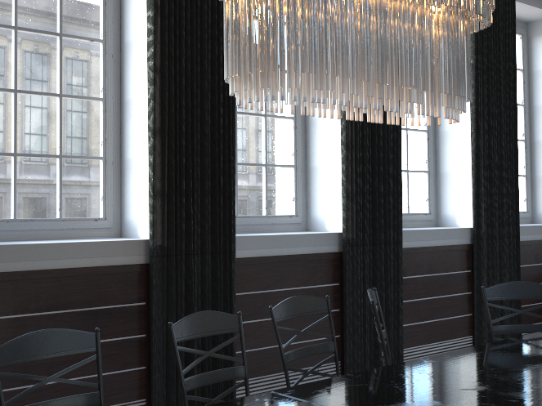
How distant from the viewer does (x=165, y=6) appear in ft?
13.0

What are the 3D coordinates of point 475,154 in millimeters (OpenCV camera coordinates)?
(1634, -390, 5959)

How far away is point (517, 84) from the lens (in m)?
7.23

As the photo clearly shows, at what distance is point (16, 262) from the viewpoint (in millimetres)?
3454

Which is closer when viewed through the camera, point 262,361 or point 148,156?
point 148,156

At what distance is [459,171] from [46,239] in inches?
141

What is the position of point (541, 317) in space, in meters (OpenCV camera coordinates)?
(1.51, 0.64, 4.22)

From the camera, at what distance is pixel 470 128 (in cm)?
605

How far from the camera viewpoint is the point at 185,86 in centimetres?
406

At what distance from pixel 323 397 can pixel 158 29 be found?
2247 mm

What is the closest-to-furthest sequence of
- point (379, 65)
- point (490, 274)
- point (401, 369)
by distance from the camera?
point (379, 65)
point (401, 369)
point (490, 274)

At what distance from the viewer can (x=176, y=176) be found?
4.00 m

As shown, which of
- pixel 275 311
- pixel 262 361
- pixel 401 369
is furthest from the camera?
pixel 262 361

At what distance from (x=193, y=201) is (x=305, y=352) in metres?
1.09

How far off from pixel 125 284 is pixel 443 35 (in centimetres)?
218

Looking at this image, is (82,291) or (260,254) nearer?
(82,291)

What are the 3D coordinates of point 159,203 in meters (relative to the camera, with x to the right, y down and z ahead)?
(-0.61, 0.00, 3.94)

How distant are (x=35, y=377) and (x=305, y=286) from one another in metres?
2.50

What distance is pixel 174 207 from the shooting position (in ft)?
13.0

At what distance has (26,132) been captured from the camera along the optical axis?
3860 millimetres

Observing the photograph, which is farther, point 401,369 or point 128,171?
point 128,171

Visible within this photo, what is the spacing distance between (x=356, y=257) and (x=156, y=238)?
1.62 m

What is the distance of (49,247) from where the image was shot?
11.7 ft
